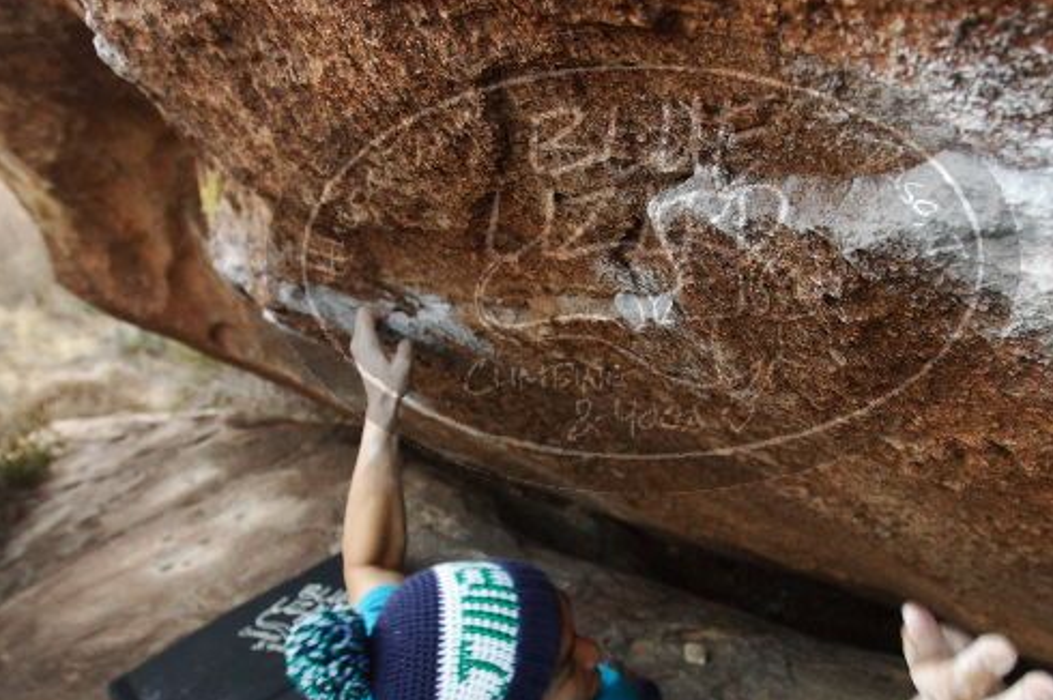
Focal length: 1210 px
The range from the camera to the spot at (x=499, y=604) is one thousand one hundred ninety-one millimetres.
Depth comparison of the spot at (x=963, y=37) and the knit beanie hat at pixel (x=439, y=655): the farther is the knit beanie hat at pixel (x=439, y=655).
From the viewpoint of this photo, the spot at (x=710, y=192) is one thousand one hundred nineteen millimetres away.
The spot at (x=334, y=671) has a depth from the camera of one thousand one hundred seventy-nine millimetres.
